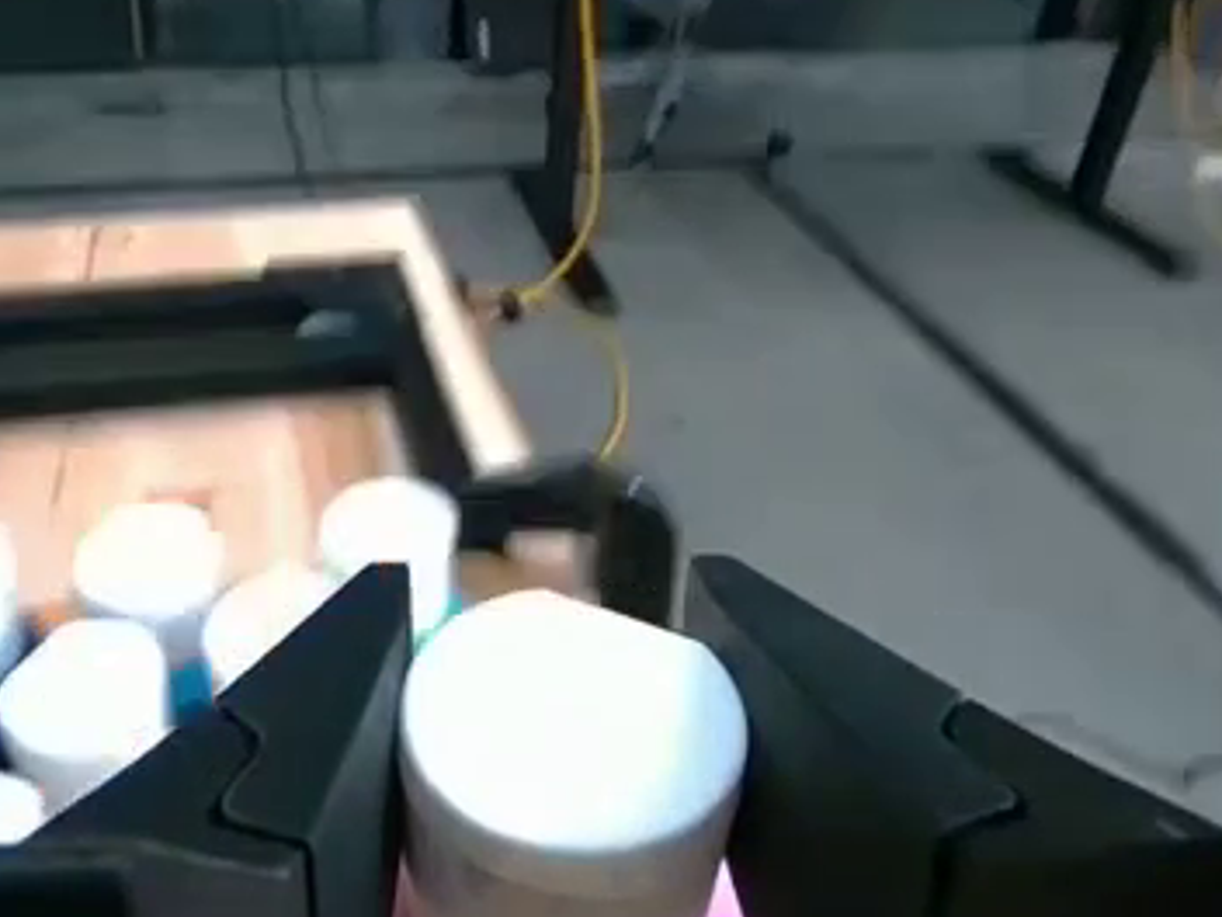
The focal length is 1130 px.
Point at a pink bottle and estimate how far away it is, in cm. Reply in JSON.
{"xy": [564, 821], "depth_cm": 7.7}
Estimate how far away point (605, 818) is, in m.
0.077
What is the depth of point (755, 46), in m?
3.515
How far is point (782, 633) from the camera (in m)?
0.085
